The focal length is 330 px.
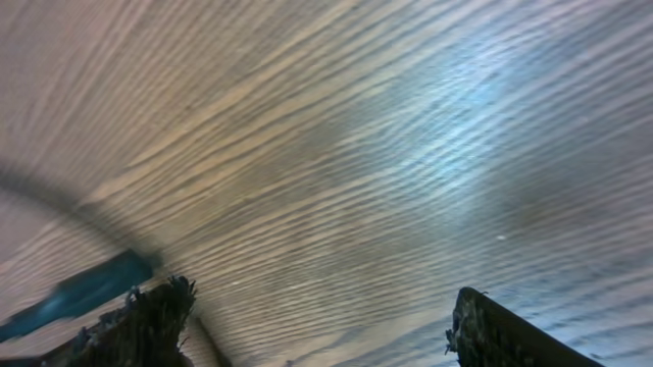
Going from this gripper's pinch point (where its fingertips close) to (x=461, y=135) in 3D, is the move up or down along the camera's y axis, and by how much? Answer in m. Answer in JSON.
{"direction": "up", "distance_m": 0.056}

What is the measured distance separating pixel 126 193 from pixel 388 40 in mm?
229

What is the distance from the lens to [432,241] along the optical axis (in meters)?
0.160

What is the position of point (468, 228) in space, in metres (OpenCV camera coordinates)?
(0.067, 0.022, 0.153)

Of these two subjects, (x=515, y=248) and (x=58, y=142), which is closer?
(x=515, y=248)

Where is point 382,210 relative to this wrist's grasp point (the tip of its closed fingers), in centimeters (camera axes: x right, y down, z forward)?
(3.0, -2.0, 7.6)

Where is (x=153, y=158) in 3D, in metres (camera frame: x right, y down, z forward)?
(-0.128, -0.018, 0.248)

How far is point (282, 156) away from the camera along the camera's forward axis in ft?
0.645

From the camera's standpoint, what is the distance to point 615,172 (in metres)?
0.128

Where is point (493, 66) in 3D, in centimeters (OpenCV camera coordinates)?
(7.5, -5.1, 14.6)

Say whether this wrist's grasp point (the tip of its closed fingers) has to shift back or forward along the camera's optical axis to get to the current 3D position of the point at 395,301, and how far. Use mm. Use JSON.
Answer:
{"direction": "forward", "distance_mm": 75}

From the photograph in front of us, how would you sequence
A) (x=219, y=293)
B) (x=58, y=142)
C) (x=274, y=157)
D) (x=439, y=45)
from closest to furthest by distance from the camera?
(x=439, y=45)
(x=274, y=157)
(x=219, y=293)
(x=58, y=142)

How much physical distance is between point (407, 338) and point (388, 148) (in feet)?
0.319

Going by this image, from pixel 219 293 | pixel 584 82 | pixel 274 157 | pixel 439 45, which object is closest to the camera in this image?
pixel 584 82

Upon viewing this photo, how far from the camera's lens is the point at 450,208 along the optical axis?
6.13 inches

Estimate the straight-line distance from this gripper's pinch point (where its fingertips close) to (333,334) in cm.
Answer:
10.5

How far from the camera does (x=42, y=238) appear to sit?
1.072ft

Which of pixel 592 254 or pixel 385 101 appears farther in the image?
pixel 385 101

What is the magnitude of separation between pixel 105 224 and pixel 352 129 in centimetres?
23.4

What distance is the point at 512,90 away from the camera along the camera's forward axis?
14.3 centimetres

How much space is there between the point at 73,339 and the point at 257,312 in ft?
0.741

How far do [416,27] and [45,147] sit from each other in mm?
355

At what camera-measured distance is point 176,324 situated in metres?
0.085

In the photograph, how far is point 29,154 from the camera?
33.3 cm

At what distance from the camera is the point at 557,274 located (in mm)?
138

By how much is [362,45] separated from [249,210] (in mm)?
117
